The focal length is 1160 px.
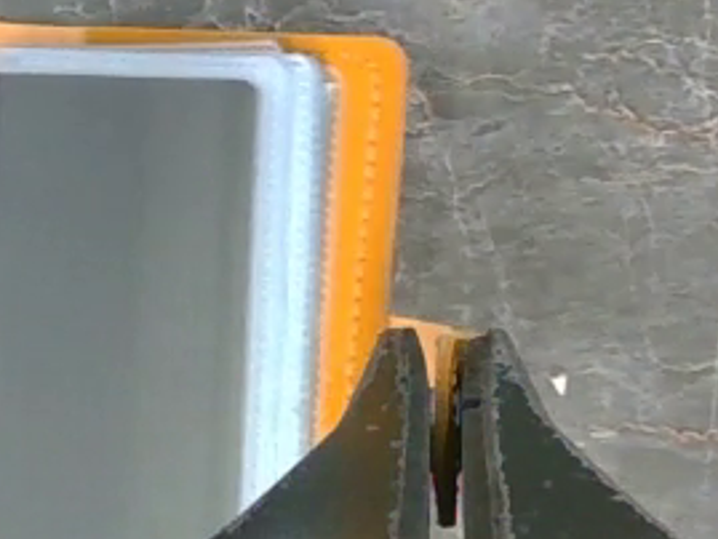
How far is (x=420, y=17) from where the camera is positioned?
21.2 centimetres

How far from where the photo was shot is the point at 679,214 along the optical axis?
22.2cm

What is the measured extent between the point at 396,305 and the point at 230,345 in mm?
53

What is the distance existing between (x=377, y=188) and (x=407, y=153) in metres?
0.044

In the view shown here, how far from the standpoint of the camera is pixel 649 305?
0.731 feet

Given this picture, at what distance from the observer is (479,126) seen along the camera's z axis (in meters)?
0.215

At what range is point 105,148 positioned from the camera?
177mm

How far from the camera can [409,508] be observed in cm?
9.0

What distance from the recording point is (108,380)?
178 millimetres

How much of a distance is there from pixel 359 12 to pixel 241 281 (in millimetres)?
67

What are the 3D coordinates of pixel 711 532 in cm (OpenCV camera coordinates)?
(7.1, 5.3, 22.9)

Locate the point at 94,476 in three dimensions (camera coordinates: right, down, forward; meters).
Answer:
(-0.039, 0.031, 0.180)

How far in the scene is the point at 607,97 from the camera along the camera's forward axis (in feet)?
0.714

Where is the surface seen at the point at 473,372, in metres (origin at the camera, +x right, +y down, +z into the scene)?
(0.013, 0.011, 0.126)

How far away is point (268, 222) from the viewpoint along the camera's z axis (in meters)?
0.167

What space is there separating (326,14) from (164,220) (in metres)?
0.059
